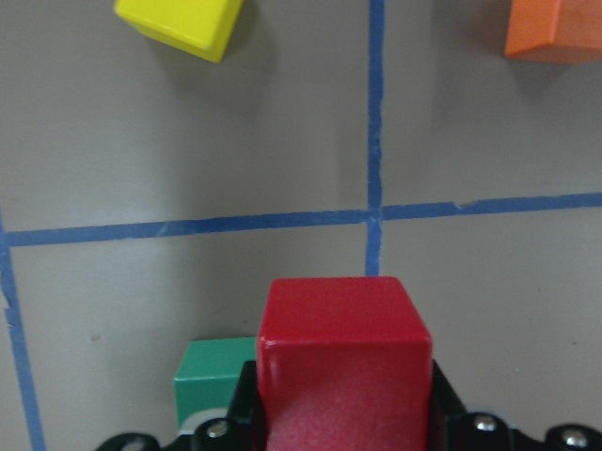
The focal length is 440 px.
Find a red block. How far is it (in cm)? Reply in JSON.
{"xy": [345, 357], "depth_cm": 12.8}
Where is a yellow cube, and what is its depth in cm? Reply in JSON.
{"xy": [198, 27], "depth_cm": 21.4}
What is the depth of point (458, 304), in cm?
30.7
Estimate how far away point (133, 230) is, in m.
0.279
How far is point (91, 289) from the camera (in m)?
0.285
